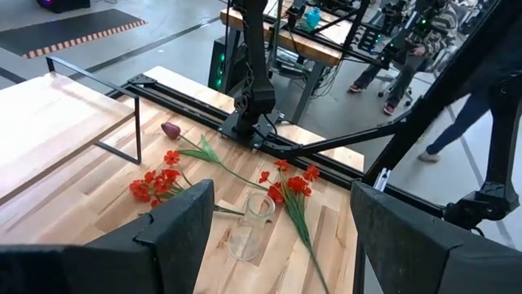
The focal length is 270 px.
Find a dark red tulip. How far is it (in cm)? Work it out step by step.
Location: (170, 130)
Endpoints: (164, 122), (178, 137)
Apparent size = √((178 − 164)² + (137 − 122)²) = 21 px
True size ≈ 5.1 cm
Depth = focal length × true size / apparent size = 270 × 5.1 / 21 = 65.6 cm
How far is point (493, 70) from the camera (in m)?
0.457
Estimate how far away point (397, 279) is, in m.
0.079
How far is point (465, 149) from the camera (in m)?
2.940
